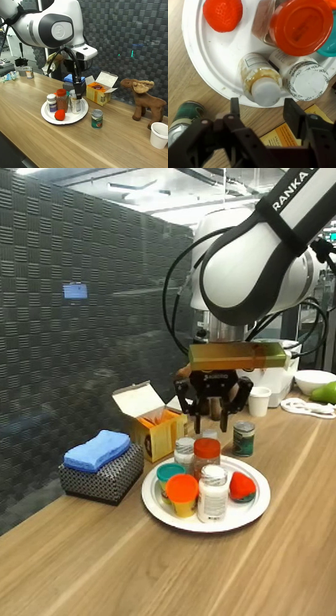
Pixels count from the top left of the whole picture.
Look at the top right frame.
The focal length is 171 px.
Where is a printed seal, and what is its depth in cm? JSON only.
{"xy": [299, 72], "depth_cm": 16.5}
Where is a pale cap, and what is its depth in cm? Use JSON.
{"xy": [266, 92], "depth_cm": 15.8}
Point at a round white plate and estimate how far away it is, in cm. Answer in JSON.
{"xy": [221, 54], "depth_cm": 23.8}
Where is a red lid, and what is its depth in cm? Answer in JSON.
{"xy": [300, 27], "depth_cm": 12.4}
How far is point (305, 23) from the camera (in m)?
0.12
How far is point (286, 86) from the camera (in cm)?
17.7
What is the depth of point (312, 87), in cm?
16.9
